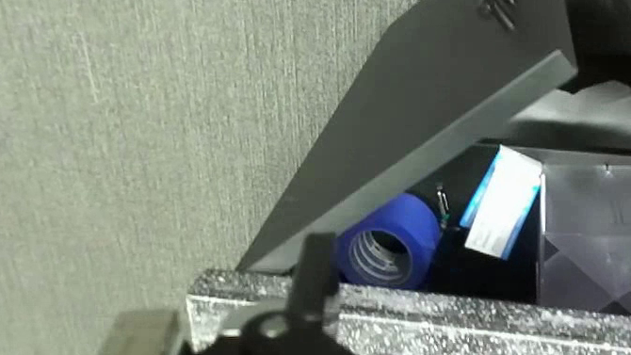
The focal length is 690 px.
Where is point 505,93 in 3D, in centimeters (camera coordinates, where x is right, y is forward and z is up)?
(11.4, 40.7, 5.1)

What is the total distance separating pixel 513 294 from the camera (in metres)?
0.757

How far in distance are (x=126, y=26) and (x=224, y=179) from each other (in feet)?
1.175

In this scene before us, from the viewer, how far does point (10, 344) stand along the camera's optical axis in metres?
1.946

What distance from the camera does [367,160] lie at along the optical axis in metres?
0.516

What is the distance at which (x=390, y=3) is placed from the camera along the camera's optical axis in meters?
1.227

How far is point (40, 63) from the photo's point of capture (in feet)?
4.925

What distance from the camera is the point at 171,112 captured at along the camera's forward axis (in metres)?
1.468

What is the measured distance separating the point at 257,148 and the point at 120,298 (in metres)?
0.591

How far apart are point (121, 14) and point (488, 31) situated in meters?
1.004

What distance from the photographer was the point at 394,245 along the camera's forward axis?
82.0 centimetres

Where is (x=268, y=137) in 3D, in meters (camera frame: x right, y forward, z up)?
(-0.092, 1.429, 0.082)

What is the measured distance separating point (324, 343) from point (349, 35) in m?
1.204

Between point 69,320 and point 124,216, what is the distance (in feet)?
1.299

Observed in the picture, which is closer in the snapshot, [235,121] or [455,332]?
[455,332]

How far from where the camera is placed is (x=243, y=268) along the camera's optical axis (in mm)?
553

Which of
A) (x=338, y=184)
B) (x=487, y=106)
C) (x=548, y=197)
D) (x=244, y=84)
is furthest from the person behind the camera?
(x=244, y=84)

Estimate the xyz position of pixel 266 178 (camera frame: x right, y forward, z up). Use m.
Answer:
(-0.101, 1.478, -0.002)

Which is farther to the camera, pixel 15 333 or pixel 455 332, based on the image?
pixel 15 333

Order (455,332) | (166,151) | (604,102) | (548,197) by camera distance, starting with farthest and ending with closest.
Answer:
(166,151)
(604,102)
(548,197)
(455,332)

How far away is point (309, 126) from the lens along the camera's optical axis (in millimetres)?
1392

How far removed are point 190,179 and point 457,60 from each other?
1066 mm
